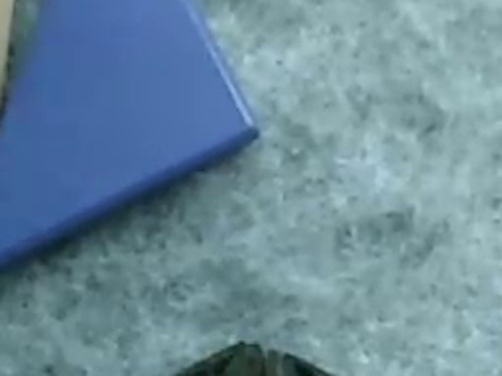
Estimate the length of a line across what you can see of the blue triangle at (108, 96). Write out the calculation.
Actual size ~ 3.3 cm
Edges: (18, 63), (243, 146)
Apparent size = sqrt((243 - 18)**2 + (146 - 63)**2) = 240 px
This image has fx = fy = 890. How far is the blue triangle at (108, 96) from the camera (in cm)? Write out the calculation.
Distance = focal length * actual size / apparent size = 890 * 3.3 / 240 = 12.2 cm
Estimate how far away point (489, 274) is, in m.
0.131
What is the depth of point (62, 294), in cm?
12.9
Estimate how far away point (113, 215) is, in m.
0.130
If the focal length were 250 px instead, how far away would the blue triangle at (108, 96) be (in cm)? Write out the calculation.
Distance = focal length * actual size / apparent size = 250 * 3.3 / 240 = 3.4 cm
